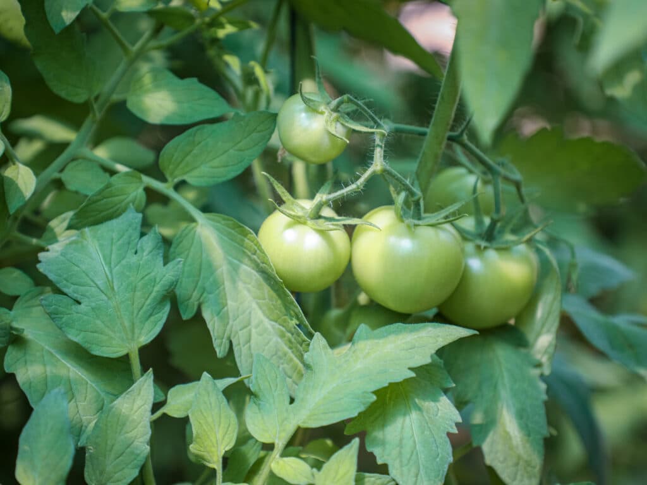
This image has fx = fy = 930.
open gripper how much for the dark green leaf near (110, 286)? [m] 0.056 m or so.
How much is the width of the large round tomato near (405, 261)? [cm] Around 4.5 cm across.
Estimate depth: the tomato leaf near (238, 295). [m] Its depth is about 0.373 m.
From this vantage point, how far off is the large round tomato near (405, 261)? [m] 0.376 m or so.
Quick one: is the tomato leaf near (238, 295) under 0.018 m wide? No.
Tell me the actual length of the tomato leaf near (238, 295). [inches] Approximately 3.0 in.
